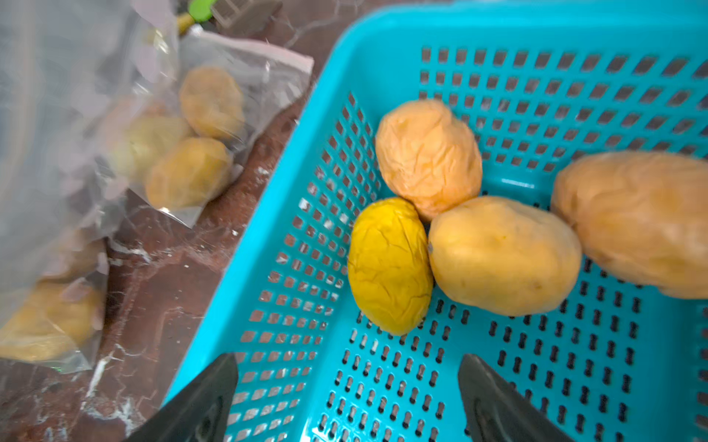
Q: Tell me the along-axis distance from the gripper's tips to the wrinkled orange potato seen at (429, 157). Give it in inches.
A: 4
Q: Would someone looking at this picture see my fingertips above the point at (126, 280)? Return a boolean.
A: false
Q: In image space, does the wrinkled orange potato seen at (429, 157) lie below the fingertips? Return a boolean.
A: false
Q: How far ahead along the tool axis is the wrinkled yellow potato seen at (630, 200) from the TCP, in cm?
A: 6
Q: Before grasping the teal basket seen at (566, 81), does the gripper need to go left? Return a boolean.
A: false
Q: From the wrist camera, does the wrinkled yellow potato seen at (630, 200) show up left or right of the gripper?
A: right
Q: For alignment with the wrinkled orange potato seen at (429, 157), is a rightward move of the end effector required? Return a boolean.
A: true
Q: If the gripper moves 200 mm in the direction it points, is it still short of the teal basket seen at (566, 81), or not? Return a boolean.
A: false
